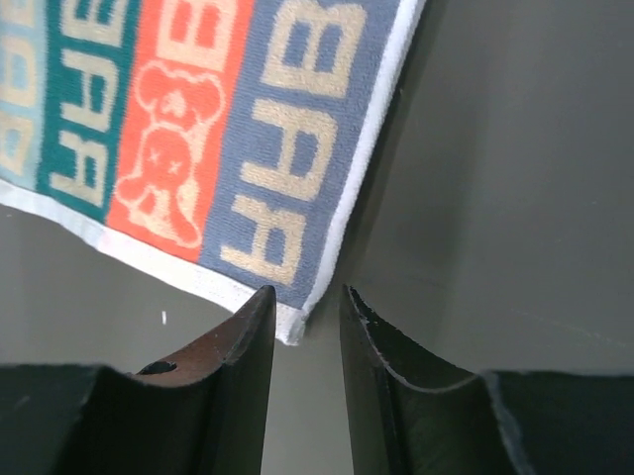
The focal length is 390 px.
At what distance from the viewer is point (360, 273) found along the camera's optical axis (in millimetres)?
166

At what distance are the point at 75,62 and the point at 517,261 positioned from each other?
0.784 feet

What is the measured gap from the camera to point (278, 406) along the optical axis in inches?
7.64

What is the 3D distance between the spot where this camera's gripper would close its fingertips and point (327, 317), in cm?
3.0

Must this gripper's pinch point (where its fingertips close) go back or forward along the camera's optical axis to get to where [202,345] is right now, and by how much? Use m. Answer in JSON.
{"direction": "back", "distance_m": 0.063}

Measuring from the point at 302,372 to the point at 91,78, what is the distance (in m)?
0.19

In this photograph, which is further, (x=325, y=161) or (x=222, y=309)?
(x=222, y=309)

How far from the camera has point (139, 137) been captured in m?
0.20

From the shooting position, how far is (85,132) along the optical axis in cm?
21.0

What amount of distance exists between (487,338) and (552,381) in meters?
0.13

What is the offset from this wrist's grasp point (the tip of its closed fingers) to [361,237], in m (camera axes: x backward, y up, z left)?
(-0.014, 0.024, -0.022)

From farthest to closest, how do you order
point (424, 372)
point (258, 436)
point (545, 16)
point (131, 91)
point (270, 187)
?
1. point (131, 91)
2. point (270, 187)
3. point (545, 16)
4. point (258, 436)
5. point (424, 372)

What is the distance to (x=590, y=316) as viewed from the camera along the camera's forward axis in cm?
13.6

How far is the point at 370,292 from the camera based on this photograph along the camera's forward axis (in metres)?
0.17

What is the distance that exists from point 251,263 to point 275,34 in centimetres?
10.1

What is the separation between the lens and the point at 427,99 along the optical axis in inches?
5.68

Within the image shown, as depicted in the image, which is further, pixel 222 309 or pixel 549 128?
pixel 222 309

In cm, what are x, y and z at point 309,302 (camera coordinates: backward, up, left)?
(-17.3, -2.5, 0.3)

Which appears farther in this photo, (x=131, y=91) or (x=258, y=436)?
(x=131, y=91)

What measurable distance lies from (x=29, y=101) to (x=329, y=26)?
0.19 metres

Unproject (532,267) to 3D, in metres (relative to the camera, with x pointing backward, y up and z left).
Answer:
(-0.140, -0.008, -0.079)

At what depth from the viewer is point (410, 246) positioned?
6.14 inches

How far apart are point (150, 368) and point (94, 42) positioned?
0.20 meters

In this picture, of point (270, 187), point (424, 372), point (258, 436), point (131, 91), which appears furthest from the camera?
point (131, 91)

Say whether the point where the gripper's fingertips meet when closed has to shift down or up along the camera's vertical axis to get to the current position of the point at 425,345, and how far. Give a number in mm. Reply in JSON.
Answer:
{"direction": "down", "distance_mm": 21}

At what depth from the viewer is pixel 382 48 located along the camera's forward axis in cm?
14.4

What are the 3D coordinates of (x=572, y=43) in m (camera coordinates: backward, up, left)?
(-0.124, 0.067, -0.084)
